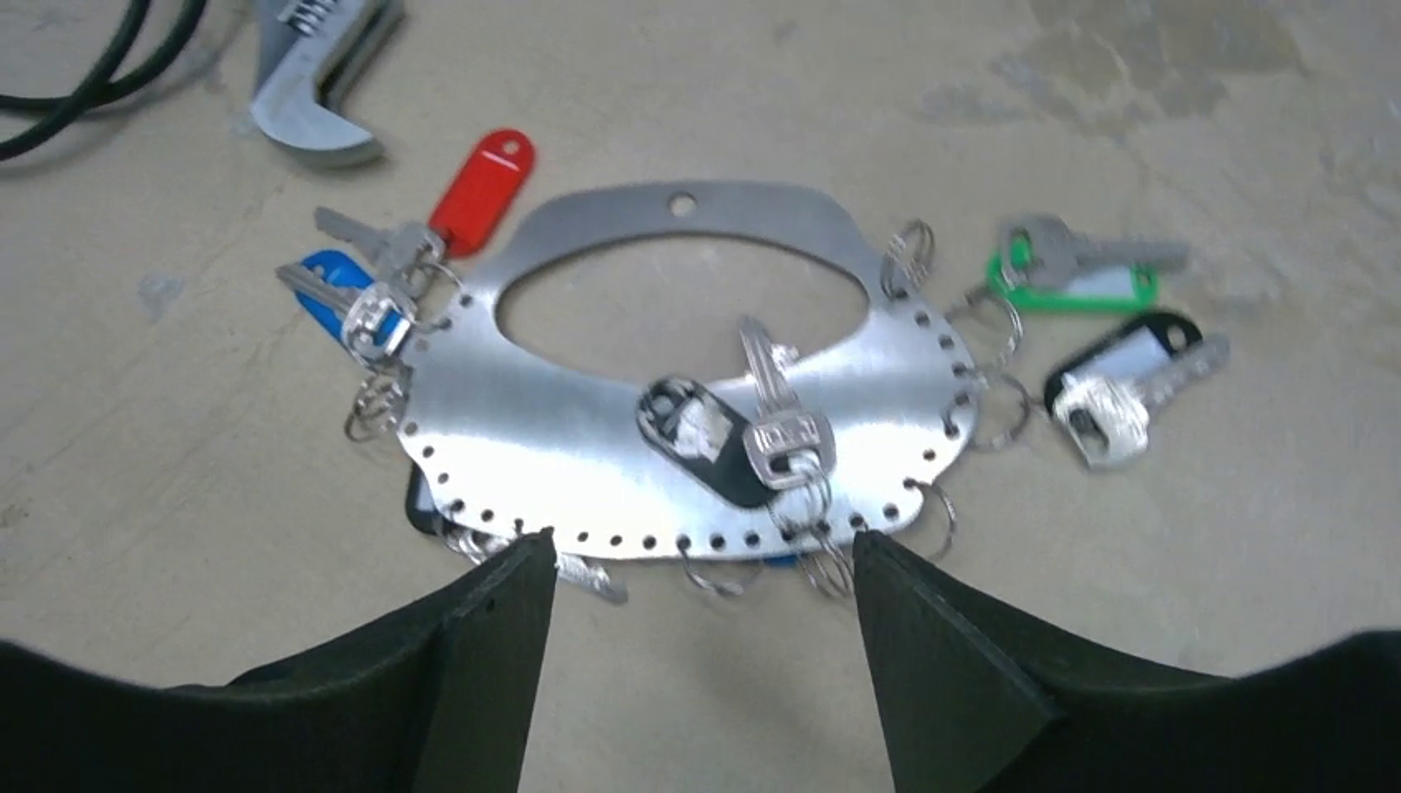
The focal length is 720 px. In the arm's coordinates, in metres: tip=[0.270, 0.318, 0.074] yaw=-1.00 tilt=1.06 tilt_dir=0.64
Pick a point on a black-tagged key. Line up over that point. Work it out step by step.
Black-tagged key: at (693, 425)
Where the gripper would land: (733, 546)
Error right in the picture ≈ -0.011 m
Error up in the picture ≈ 0.034 m
Picture right, in the arm's axes = (cos(yaw), sin(yaw)) = (cos(-1.00), sin(-1.00)) = (0.540, -0.841)
Picture up, in the arm's axes = (-sin(yaw), cos(yaw)) = (0.841, 0.540)
Move = error right * picture right + error up * picture up = -0.011 * (0.540, -0.841) + 0.034 * (0.841, 0.540) = (0.023, 0.028) m
Target = tip + move = (0.270, 0.318) + (0.023, 0.028) = (0.293, 0.346) m
Length of the move = sqrt(0.023^2 + 0.028^2) = 0.036 m
Lined up to begin with (within 0.02 m)? 0.036 >= 0.02, so no
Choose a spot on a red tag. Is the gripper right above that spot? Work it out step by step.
Red tag: at (483, 189)
Where the gripper would land: (733, 546)
Error right in the picture ≈ -0.081 m
Error up in the picture ≈ 0.116 m
Picture right, in the arm's axes = (cos(yaw), sin(yaw)) = (cos(-1.00), sin(-1.00)) = (0.540, -0.841)
Picture up, in the arm's axes = (-sin(yaw), cos(yaw)) = (0.841, 0.540)
Move = error right * picture right + error up * picture up = -0.081 * (0.540, -0.841) + 0.116 * (0.841, 0.540) = (0.054, 0.131) m
Target = tip + move = (0.270, 0.318) + (0.054, 0.131) = (0.324, 0.449) m
Length of the move = sqrt(0.054^2 + 0.131^2) = 0.142 m
Lined up (within 0.02 m)? 0.142 >= 0.02, so no
